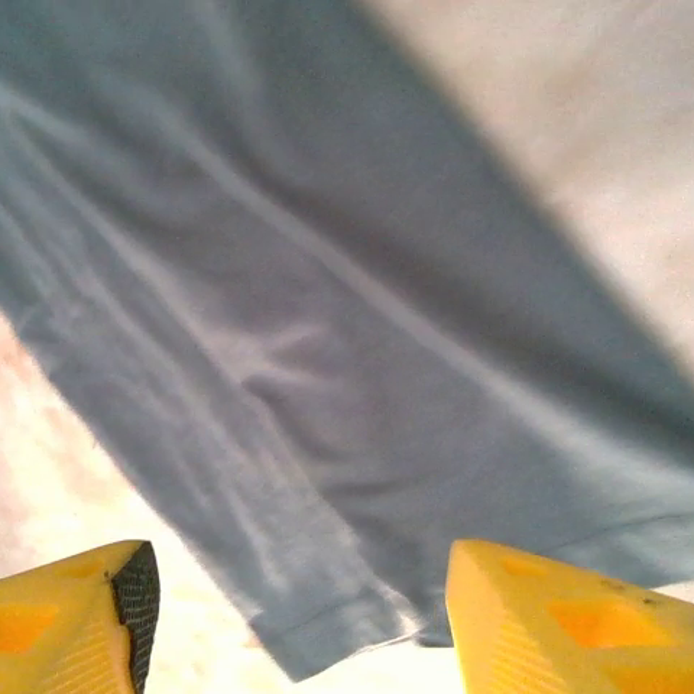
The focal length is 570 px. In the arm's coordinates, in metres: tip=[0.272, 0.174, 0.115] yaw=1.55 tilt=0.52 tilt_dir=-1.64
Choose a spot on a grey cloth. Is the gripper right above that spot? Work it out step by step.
Grey cloth: at (266, 260)
Going straight down, the gripper lands at: (467, 343)
Offset right in the picture ≈ -0.073 m
Offset up in the picture ≈ 0.016 m
Picture right, in the arm's axes = (cos(yaw), sin(yaw)) = (cos(1.55), sin(1.55)) = (0.021, 1.000)
Picture up, in the arm's axes = (-sin(yaw), cos(yaw)) = (-1.000, 0.021)
Move = offset right × picture right + offset up × picture up = -0.073 × (0.021, 1.000) + 0.016 × (-1.000, 0.021) = (-0.018, -0.073) m
Goal = tip + move = (0.272, 0.174) + (-0.018, -0.073) = (0.254, 0.101) m
Length of the move = √((-0.018)² + (-0.073)²) = 0.075 m
Lined up (within 0.02 m)? 0.075 ≥ 0.02, so no
